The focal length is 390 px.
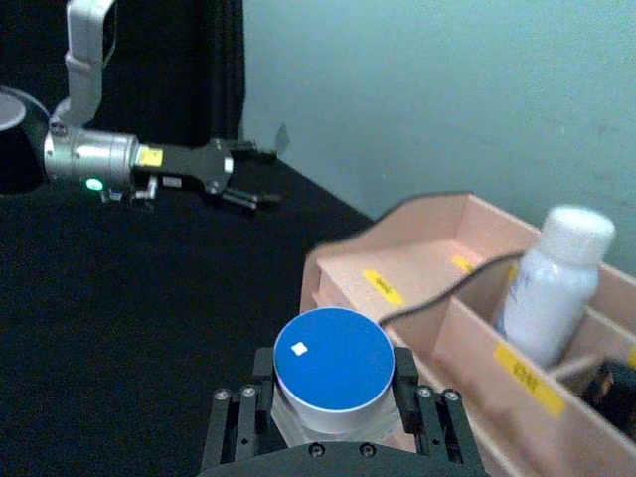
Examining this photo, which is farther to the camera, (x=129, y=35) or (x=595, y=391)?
(x=129, y=35)

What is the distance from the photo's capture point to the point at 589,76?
36.0cm

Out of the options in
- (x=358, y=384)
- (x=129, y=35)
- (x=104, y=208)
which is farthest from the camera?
(x=129, y=35)

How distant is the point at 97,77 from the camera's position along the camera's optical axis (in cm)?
32.1

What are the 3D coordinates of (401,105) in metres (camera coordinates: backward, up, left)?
(-0.564, 0.192, -0.125)

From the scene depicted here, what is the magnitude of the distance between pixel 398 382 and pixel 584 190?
349mm

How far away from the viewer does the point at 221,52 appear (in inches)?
36.46

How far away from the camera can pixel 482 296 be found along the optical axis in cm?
31.4

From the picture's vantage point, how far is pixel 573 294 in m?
0.233

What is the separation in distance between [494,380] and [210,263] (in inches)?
13.71

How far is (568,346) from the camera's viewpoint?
0.905ft

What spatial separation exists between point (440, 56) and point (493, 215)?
0.234m

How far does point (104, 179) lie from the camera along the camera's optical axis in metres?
0.383

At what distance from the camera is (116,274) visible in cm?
45.2

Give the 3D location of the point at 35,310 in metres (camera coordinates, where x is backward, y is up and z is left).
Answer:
(-0.389, -0.072, 0.281)

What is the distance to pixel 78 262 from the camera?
0.464 m

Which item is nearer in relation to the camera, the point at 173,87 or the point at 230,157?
the point at 230,157

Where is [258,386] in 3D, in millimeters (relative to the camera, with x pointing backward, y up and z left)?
(-141, -53, 20)

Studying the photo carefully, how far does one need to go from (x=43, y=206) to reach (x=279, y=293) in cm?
40.5

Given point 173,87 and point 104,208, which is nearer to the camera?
point 104,208

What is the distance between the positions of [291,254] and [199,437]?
11.13 inches

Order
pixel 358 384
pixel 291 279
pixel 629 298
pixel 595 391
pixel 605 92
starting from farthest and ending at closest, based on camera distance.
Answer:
pixel 291 279
pixel 605 92
pixel 629 298
pixel 595 391
pixel 358 384

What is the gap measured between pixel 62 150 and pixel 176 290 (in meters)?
0.179
